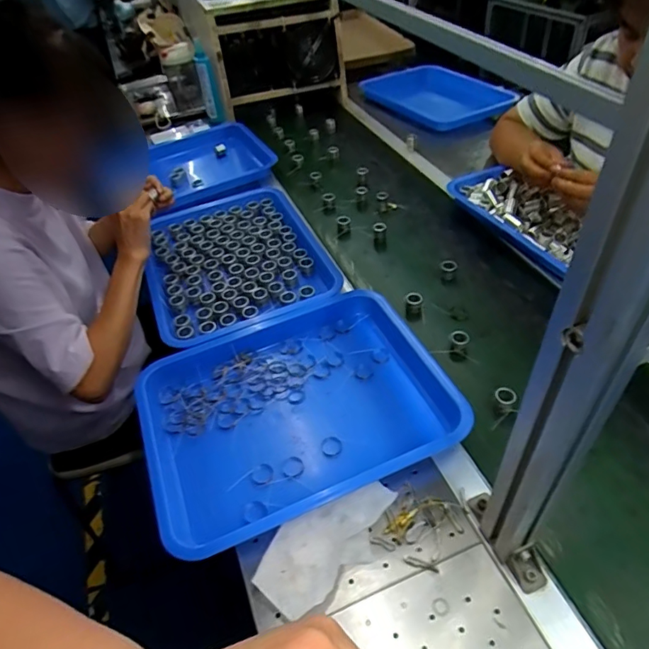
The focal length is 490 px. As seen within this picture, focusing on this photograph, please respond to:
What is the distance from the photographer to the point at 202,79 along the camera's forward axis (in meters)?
1.218

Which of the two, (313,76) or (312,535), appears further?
(313,76)

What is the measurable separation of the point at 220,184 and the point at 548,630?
0.907m

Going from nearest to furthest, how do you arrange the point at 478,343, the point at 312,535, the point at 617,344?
the point at 617,344
the point at 312,535
the point at 478,343

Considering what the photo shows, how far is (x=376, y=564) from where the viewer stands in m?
0.507

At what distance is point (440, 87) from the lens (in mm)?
1400

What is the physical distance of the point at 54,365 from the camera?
62.5 cm

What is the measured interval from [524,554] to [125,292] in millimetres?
597

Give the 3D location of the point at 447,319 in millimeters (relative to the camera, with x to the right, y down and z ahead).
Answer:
(188, -7, 746)

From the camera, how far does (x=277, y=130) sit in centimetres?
119.4

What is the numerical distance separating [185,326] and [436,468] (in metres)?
0.413

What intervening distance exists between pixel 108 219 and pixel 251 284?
28.9 centimetres

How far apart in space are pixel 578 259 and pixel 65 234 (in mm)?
785

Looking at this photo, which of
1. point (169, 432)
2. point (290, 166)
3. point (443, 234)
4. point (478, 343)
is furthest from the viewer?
point (290, 166)

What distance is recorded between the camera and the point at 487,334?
2.363 feet

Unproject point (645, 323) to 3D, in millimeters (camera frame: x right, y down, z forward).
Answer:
(175, -1, 266)

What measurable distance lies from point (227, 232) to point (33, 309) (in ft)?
1.182

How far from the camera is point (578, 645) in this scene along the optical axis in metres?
0.442

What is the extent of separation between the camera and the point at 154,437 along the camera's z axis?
2.043 feet

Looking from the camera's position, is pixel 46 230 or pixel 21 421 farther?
pixel 21 421

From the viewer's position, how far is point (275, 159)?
1.050 metres

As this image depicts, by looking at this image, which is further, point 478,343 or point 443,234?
point 443,234

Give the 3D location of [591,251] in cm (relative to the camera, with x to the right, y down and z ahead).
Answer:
(13.8, -3.8, 25.2)
